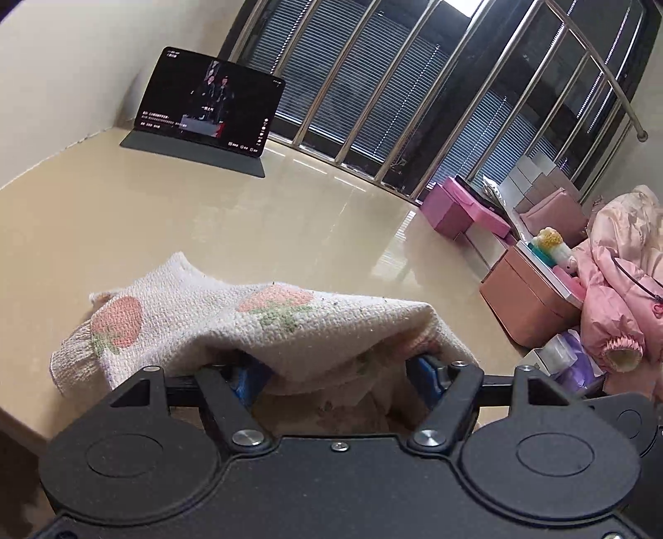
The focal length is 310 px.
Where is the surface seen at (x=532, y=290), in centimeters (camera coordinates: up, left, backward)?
(-3.2, -36.1, -50.2)

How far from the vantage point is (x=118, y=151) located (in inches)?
15.04

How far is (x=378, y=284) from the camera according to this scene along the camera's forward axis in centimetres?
44.8

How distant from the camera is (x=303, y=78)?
719 mm

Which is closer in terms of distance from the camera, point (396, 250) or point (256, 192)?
point (256, 192)

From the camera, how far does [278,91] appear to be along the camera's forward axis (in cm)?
57.0

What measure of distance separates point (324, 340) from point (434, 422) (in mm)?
58

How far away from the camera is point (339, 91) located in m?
0.74

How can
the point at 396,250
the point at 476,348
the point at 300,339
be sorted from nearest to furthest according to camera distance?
1. the point at 300,339
2. the point at 476,348
3. the point at 396,250

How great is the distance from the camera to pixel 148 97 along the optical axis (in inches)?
17.63

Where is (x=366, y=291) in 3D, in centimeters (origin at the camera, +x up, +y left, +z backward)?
(-2.4, -3.6, -41.9)

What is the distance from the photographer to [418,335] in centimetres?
12.4

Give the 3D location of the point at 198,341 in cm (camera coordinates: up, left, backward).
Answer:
(-2.5, 5.2, -10.3)

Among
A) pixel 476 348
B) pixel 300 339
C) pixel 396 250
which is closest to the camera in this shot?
pixel 300 339

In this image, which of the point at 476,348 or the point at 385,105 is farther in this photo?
the point at 385,105

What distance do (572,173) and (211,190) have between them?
118.3cm

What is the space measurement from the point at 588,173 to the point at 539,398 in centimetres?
127.3

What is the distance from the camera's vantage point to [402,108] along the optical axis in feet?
2.63

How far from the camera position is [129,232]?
0.919ft

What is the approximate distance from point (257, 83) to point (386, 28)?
0.41 m

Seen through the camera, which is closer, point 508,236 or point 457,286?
point 457,286

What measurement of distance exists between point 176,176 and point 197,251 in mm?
180

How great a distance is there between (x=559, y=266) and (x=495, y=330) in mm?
218
